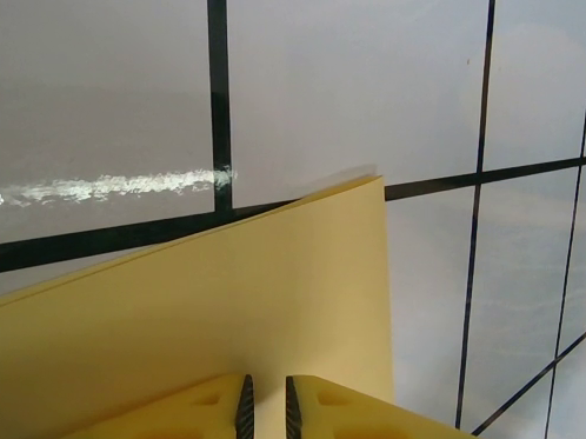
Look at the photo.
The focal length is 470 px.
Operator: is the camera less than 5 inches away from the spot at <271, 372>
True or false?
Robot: True
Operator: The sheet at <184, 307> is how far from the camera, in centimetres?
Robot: Approximately 8.1 centimetres
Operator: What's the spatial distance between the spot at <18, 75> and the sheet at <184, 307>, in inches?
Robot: Approximately 1.7 inches
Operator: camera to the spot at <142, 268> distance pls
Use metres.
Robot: Approximately 0.075 metres
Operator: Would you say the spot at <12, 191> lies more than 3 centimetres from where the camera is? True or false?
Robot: True
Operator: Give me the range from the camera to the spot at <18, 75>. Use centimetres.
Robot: Approximately 5.9 centimetres
